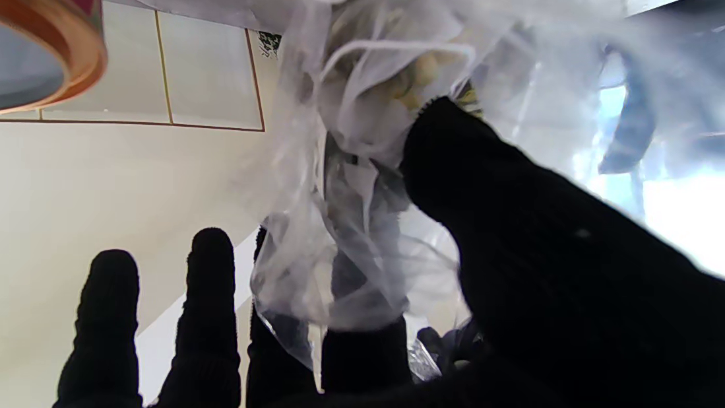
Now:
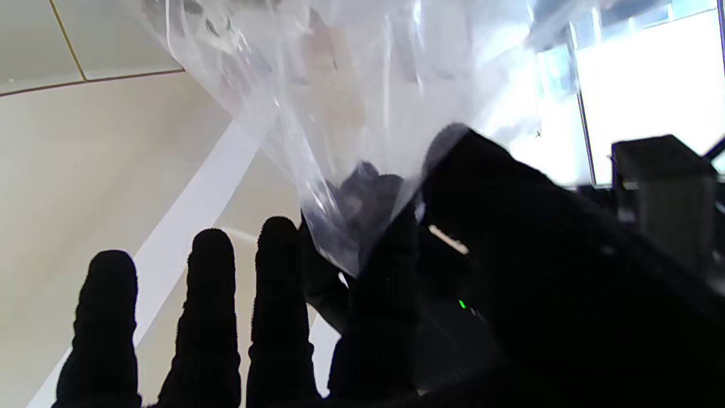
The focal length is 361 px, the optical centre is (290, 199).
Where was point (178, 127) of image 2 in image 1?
[244, 183]
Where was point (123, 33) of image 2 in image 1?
[216, 87]
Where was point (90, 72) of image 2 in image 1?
[178, 117]
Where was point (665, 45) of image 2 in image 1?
out of view
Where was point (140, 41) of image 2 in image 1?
[230, 98]
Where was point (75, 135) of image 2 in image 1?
[148, 172]
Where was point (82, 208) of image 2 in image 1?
[133, 244]
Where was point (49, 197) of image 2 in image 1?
[106, 226]
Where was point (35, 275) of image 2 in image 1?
[69, 302]
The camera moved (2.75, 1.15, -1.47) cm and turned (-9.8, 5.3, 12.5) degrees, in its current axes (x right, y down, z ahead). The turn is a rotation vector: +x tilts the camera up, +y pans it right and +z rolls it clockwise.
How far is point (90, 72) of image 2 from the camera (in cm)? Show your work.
Same point in image 1: (178, 117)
Lens distortion: small
Without the rotation = (178, 117) rotated by (9.8, -5.3, -12.5) degrees = (110, 78)
Parallax in x = 110 − 90 = 20 px
Pixels from centre = 110 − 290 = -180 px
Depth = (focal length × move right − pixels from centre × move ahead) / parallax = (361 × 2.75 − (-180) × (-1.47)) / 20 = (992.75 − 264.6) / 20 = 728.15 / 20 = 36.4 cm
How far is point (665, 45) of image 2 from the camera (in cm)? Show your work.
Same point in image 1: out of view, so can't triangulate
Estimated depth ≈ 204.8 cm
